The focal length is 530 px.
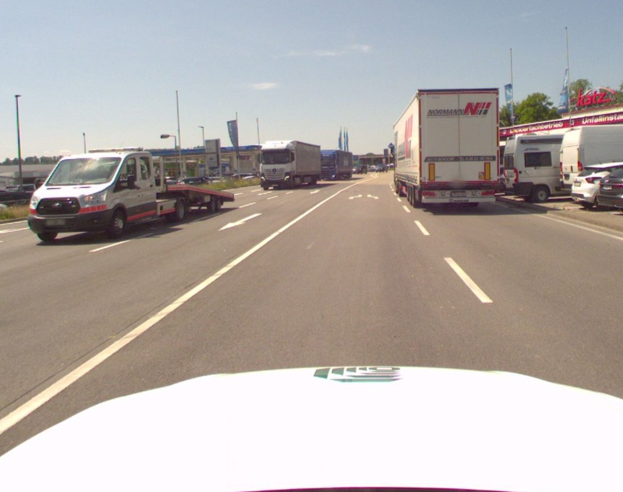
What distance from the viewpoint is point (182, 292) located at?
6.86 meters

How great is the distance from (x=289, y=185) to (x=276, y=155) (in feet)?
10.8

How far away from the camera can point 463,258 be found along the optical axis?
8.80m

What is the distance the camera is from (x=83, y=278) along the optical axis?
8.37 metres

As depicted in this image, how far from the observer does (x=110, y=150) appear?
50.5 ft

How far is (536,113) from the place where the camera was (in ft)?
236

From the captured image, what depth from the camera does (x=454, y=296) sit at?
20.6 feet

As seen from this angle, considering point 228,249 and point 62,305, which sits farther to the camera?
point 228,249

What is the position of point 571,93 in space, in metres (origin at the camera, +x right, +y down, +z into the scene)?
(21.43, -12.32, 40.74)

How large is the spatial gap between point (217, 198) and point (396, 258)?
1411 centimetres

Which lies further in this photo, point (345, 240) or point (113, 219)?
point (113, 219)

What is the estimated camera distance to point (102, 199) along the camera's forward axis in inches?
520

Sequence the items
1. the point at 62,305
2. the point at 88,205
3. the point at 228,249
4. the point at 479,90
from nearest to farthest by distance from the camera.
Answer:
the point at 62,305, the point at 228,249, the point at 88,205, the point at 479,90

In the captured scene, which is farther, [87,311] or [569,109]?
[569,109]

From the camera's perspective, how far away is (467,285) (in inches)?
265

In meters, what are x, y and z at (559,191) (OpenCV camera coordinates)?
(9.75, -2.08, 19.97)

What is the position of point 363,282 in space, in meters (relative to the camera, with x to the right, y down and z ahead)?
(0.71, 0.45, 7.14)

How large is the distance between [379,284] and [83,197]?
8.69 metres

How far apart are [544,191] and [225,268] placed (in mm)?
15879

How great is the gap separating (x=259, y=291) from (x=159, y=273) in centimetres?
225

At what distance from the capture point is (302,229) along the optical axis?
13283 mm

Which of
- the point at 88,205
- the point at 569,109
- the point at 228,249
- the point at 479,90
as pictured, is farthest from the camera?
the point at 569,109

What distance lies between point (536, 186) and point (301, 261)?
14.5 meters
